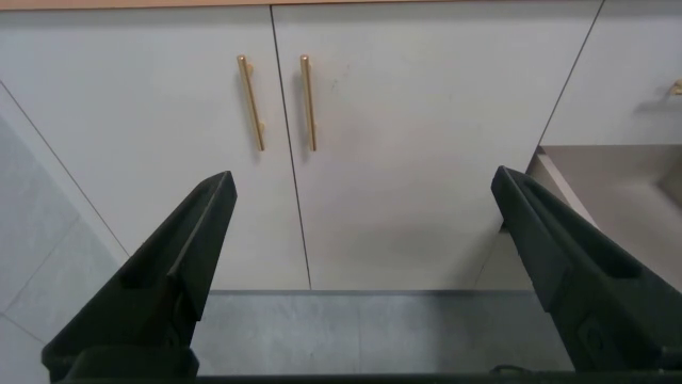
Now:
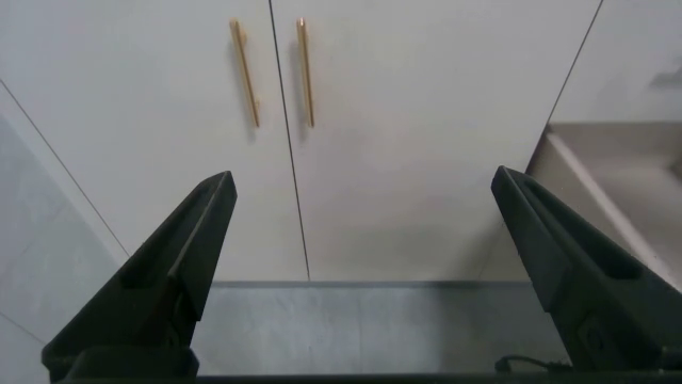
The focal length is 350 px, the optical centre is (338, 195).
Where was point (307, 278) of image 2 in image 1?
[308, 286]
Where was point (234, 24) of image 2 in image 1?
[242, 59]
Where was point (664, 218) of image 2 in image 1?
[652, 233]
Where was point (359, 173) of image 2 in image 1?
[359, 190]
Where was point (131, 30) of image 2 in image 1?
[144, 62]
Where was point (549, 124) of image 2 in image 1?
[541, 143]
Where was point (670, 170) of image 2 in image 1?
[658, 186]
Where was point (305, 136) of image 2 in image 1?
[307, 157]
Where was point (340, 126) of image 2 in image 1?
[341, 148]
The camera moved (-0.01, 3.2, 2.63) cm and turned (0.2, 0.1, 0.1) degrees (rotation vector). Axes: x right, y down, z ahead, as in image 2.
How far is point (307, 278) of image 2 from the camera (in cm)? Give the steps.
Match in image 1: (308, 286)
Lens distortion: small
With the camera's turn undone = (308, 286) rotated by (-0.2, -0.1, -0.1) degrees = (308, 287)
Disparity in y = 287 − 278 = 9 px, too small to triangulate
Estimated depth ≈ 80.4 cm
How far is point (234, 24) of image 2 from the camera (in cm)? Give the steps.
Match in image 1: (242, 59)
Lens distortion: small
With the camera's turn undone = (242, 59) rotated by (-0.2, -0.1, -0.1) degrees = (241, 61)
Disparity in y = 61 − 24 = 37 px
Pixels from centre = 61 − 195 = -134 px
Depth = (focal length × move down − pixels from centre × move ahead) / disparity = (350 × 3.2 − (-134) × 2.63) / 37 = (1120 − (-352.42)) / 37 = 1472.42 / 37 = 39.8 cm
